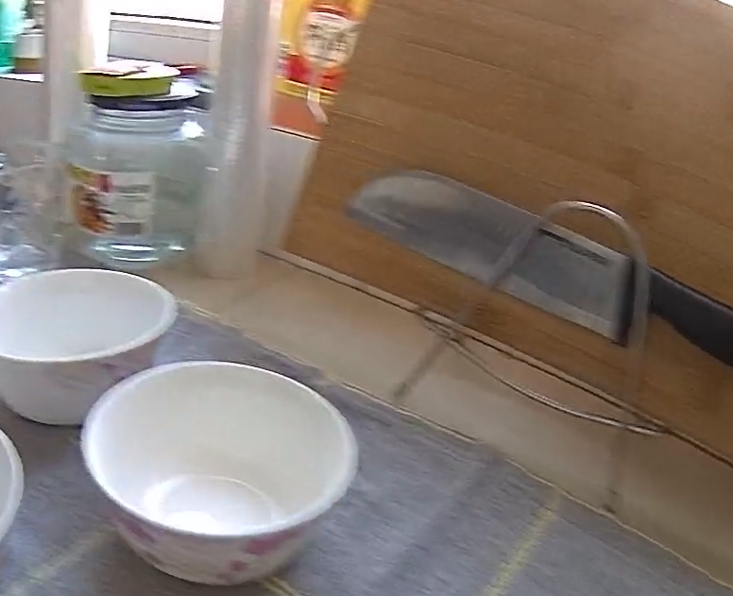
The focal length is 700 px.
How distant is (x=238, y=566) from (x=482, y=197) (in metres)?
0.256

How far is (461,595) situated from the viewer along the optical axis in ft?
0.985

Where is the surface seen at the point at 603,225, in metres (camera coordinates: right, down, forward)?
(0.135, -0.045, 0.386)

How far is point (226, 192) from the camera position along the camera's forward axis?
20.44 inches

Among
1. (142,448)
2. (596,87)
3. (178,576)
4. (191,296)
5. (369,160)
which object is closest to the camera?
(178,576)

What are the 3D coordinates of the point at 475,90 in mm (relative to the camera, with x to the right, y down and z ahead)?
(71, -131, 426)

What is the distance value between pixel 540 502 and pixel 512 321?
105mm

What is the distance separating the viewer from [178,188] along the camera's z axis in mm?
529

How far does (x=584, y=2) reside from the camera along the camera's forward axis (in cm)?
40.3

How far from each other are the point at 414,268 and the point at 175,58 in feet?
1.447

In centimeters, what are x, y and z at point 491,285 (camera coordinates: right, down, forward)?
(7.3, -0.9, 40.7)

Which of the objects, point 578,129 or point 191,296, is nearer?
point 578,129

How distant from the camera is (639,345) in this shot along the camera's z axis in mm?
373

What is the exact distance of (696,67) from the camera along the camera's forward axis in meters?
0.378

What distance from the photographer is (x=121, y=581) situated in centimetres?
26.5

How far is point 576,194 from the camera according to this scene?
0.400 metres

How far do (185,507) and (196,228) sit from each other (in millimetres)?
295

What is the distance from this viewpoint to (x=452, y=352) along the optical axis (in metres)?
0.503

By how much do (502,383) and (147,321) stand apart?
0.242 meters

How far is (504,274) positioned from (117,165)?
0.292 metres

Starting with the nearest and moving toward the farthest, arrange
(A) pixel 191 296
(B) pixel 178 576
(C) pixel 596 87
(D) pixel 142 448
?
1. (B) pixel 178 576
2. (D) pixel 142 448
3. (C) pixel 596 87
4. (A) pixel 191 296

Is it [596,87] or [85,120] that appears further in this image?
[85,120]
